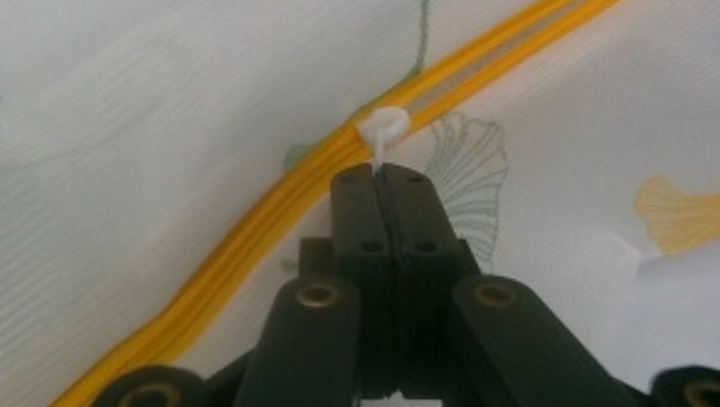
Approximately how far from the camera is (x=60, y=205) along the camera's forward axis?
0.093 meters

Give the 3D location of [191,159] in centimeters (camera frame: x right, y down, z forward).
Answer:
(-3.3, -0.9, 10.3)

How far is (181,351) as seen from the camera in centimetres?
9.9

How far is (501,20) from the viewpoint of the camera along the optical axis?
0.430 feet

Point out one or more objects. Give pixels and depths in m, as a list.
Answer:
- zipper (543, 16): 0.134 m

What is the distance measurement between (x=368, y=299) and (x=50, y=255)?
57mm

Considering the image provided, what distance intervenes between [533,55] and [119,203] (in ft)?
0.342

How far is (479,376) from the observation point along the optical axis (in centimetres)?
6.3

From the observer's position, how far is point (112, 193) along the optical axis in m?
0.096

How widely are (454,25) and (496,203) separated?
4.7cm

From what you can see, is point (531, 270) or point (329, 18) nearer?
point (329, 18)

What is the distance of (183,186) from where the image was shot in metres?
0.102

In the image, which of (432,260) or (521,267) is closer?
(432,260)

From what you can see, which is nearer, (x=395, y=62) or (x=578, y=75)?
(x=395, y=62)

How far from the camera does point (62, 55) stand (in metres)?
0.131

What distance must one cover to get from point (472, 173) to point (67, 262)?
9.3 cm

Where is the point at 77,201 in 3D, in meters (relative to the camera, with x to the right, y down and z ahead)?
(-0.051, 0.000, 0.094)

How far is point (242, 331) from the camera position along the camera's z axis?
0.336 ft
